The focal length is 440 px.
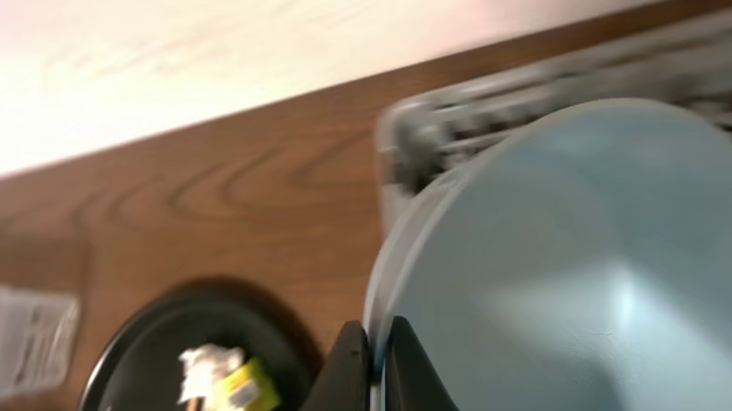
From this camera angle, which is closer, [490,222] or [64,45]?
[490,222]

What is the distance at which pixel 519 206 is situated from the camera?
5.19 inches

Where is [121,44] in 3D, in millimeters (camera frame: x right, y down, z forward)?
(-239, -158, 431)

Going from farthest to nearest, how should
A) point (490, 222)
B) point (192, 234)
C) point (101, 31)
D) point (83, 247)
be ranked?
point (83, 247), point (192, 234), point (101, 31), point (490, 222)

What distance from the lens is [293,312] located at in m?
0.476

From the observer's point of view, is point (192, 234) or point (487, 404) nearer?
point (487, 404)

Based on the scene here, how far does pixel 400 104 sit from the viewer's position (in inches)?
14.08

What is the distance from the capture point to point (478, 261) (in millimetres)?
132

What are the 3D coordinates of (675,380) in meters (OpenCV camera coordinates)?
(0.099, 0.056, 0.138)

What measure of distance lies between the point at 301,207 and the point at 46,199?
0.487 m

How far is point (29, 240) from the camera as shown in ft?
2.322

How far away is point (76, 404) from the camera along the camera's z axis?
0.584 meters

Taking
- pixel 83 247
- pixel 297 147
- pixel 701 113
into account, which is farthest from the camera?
pixel 83 247

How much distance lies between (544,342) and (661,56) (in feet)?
0.897

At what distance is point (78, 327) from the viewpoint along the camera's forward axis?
2.012ft

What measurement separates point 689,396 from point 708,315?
1.02 inches

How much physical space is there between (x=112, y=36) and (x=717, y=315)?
49.3 centimetres

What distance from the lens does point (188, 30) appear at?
41.2 cm

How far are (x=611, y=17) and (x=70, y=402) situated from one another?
2.547ft

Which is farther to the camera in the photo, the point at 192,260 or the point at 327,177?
the point at 192,260

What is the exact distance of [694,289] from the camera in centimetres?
13.8

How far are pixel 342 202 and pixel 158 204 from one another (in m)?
0.281

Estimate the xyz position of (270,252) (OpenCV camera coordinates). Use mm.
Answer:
(-108, 53, 506)
